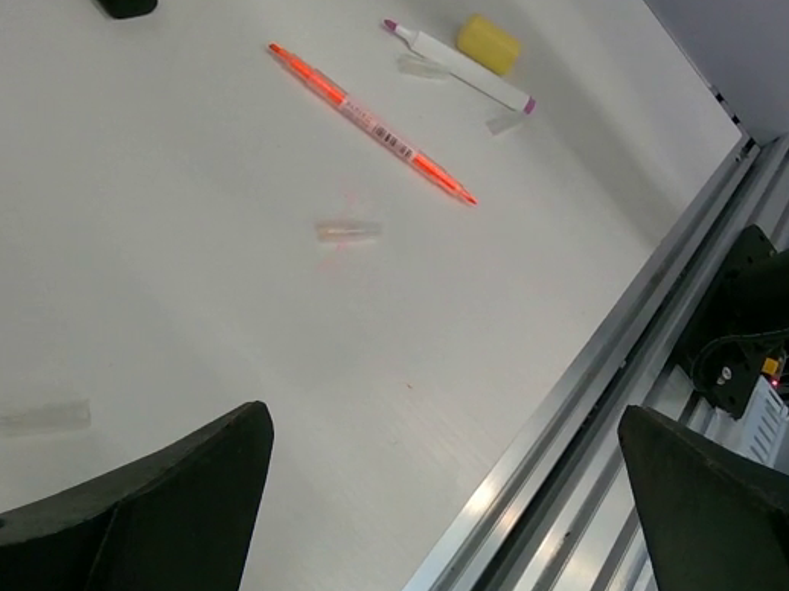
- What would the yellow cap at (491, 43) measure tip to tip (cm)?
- 4.1 centimetres
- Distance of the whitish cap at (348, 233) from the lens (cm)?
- 30.0 centimetres
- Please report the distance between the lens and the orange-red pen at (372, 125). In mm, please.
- 326 millimetres
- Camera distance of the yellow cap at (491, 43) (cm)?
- 39.1 centimetres
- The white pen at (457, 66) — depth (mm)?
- 381 millimetres
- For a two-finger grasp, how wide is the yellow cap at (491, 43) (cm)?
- 2.5 centimetres
